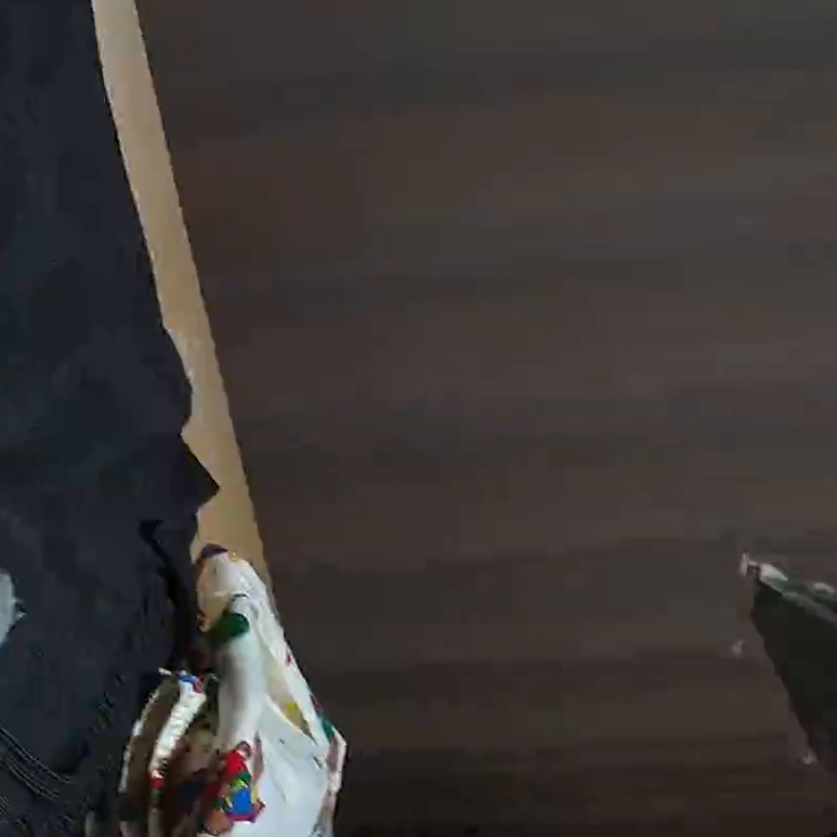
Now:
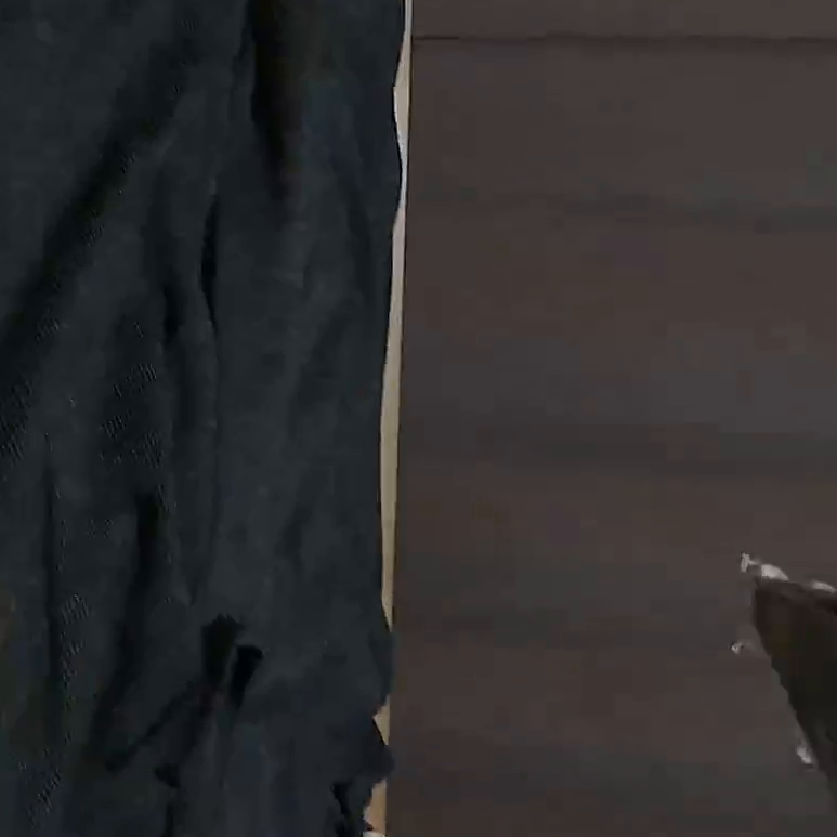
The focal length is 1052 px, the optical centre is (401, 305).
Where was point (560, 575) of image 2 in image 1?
[429, 233]
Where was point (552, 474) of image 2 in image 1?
[401, 129]
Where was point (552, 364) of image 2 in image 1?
[377, 7]
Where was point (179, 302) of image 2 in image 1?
out of view
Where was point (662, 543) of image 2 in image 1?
[528, 179]
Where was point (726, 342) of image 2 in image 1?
out of view
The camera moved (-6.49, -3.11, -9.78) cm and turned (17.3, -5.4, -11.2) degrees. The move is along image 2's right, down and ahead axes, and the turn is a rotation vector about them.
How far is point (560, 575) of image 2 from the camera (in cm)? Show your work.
Same point in image 1: (429, 233)
Lens distortion: small
Without the rotation = (429, 233) rotated by (-17.3, 5.4, 11.2) degrees = (513, 571)
Shift in x = 513 − 560 = -47 px
Pixels from centre = 513 − 401 = 112 px
Depth = (focal length × move right − pixels from centre × move ahead) / shift = (1052 × (-6.49) − 112 × (-9.78)) / (-47) = (-6827.48 − (-1095.36)) / (-47) = -5732.12 / (-47) = 122.0 cm
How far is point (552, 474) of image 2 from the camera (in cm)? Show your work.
Same point in image 1: (401, 129)
Lens distortion: small
Without the rotation = (401, 129) rotated by (-17.3, 5.4, 11.2) degrees = (503, 460)
Shift in x = 503 − 552 = -49 px
Pixels from centre = 503 − 401 = 102 px
Depth = (focal length × move right − pixels from centre × move ahead) / shift = (1052 × (-6.49) − 102 × (-9.78)) / (-49) = (-6827.48 − (-997.56)) / (-49) = -5829.92 / (-49) = 119.0 cm
